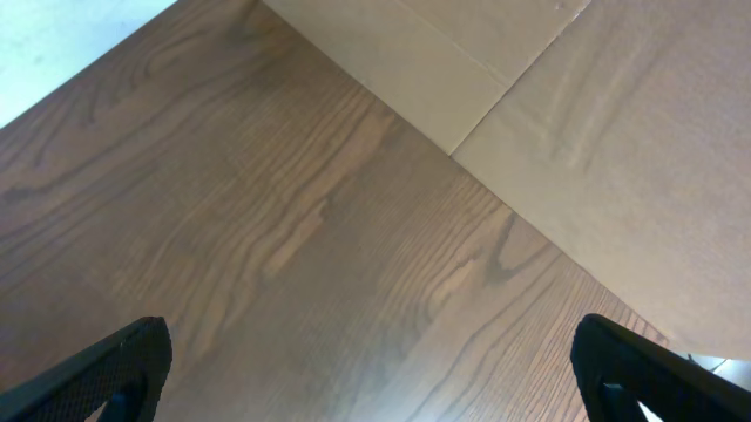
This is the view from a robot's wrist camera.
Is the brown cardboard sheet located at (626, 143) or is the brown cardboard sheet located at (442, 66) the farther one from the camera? The brown cardboard sheet located at (442, 66).
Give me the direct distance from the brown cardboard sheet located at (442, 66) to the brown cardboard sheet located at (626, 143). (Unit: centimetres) 18.3 centimeters.
